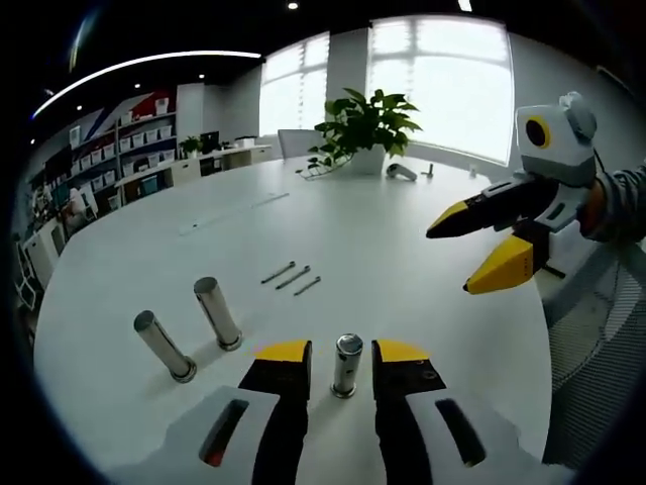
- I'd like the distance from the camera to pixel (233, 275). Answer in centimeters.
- ~23.8 centimeters
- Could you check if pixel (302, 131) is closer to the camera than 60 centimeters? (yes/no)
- no
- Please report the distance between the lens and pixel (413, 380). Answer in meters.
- ~0.069 meters
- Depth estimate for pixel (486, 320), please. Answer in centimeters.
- ~18.0 centimeters
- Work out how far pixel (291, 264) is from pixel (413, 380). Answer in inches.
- ~8.3 inches
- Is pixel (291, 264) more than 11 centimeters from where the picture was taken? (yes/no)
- yes
